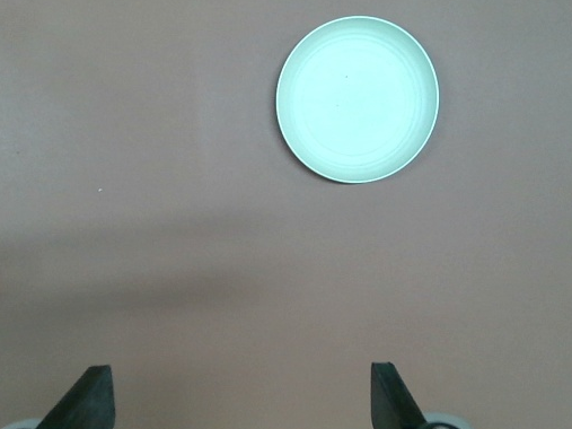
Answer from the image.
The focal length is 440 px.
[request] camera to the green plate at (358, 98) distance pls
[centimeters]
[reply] Roughly 62.0 cm.
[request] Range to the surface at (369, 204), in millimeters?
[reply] Roughly 645 mm.
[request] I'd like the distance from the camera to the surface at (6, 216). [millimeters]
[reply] Roughly 629 mm.
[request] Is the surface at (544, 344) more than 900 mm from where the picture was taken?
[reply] No.
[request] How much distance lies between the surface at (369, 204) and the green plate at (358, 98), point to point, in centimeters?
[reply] Roughly 15.3 cm.
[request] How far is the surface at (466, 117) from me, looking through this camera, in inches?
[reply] Roughly 24.9 in.
